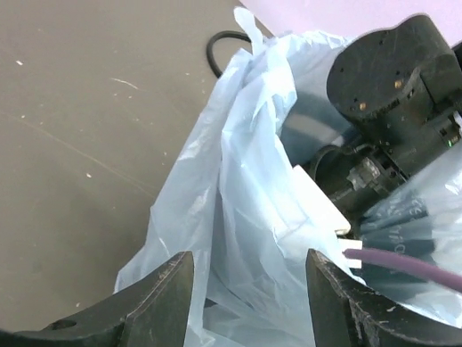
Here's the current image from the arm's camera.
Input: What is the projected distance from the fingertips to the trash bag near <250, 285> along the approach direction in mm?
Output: Ignoring sideways offset, the trash bag near <250, 285> is ahead of the fingertips along the tool axis by 24mm.
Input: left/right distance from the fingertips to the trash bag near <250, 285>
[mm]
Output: Measured sideways from the fingers, the position of the trash bag near <250, 285> is 2mm to the right.
